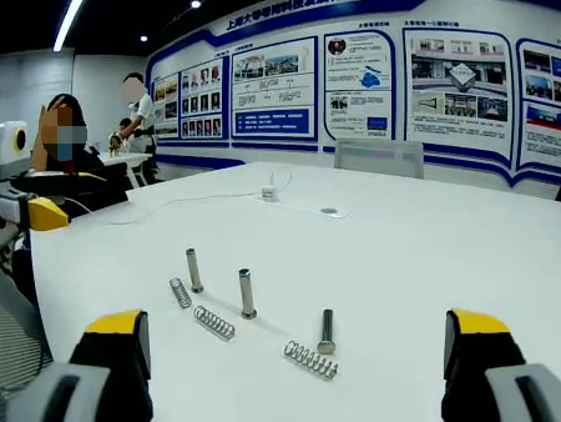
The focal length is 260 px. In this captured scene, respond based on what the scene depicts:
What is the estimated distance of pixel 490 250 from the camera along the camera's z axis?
36.5cm

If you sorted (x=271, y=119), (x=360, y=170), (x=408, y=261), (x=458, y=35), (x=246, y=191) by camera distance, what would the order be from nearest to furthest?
(x=408, y=261)
(x=246, y=191)
(x=360, y=170)
(x=458, y=35)
(x=271, y=119)

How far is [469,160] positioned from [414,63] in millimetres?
920

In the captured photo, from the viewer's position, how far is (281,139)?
270.7cm

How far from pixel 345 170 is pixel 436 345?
1.013 metres

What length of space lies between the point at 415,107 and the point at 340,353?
2.146 metres

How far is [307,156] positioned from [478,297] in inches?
95.28

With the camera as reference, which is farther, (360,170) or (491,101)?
(491,101)

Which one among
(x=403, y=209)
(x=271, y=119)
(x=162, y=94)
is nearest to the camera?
(x=403, y=209)

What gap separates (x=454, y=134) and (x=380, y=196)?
5.108 ft

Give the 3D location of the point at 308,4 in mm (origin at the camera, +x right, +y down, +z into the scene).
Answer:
(247, -2080, 2050)

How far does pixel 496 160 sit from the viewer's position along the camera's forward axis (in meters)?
1.528

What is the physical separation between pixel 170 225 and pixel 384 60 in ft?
7.068

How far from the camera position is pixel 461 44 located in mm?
1397

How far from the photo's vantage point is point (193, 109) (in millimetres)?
3441

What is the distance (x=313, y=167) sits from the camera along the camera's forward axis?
3.990ft

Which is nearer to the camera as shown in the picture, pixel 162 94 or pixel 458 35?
pixel 458 35

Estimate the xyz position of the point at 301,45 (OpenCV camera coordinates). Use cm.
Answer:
(18.2, -164.1, 224.4)

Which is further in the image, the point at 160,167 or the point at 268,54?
the point at 160,167

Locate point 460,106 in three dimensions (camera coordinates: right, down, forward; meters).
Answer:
(1.409, -0.802, 1.591)

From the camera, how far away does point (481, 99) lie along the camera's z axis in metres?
1.461

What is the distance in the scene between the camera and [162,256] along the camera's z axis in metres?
0.405

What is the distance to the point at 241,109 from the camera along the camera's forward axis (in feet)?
9.573
